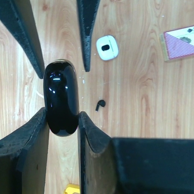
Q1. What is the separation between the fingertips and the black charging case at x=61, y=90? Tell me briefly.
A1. Around 3.9 centimetres, I'd say.

